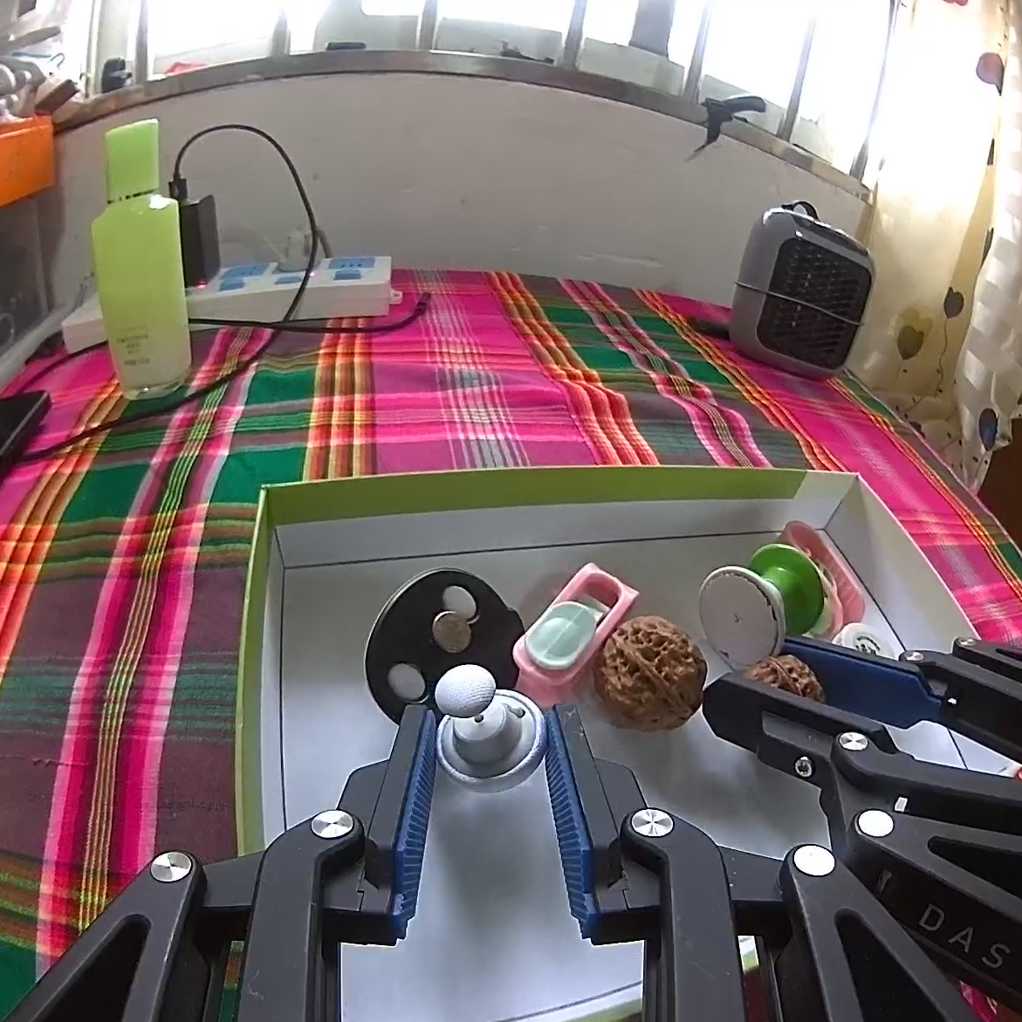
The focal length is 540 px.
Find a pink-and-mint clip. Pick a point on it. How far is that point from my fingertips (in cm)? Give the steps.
Where the fingertips would meet: at (487, 724), depth ~ 13.1 cm
Pink-and-mint clip: at (568, 634), depth ~ 13.9 cm
Forward = object depth - fingertip depth = 13.9 - 13.1 = 0.8 cm
Right of the fingertips ~ 2.1 cm
Down from the fingertips ~ -2.2 cm
Total distance = sqrt(forward**2 + right**2 + down**2) = sqrt(0.8**2 + 2.1**2 + (-2.2)**2) = 3.1 cm
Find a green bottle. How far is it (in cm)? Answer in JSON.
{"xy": [137, 252], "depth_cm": 18.3}
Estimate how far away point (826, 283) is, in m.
0.306
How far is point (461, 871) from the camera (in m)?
0.115
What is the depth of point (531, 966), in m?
0.101
